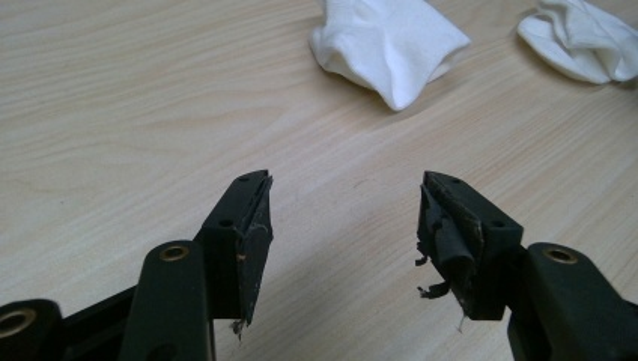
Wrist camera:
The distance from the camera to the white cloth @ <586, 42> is 240 millimetres.
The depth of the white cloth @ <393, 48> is 192 millimetres.
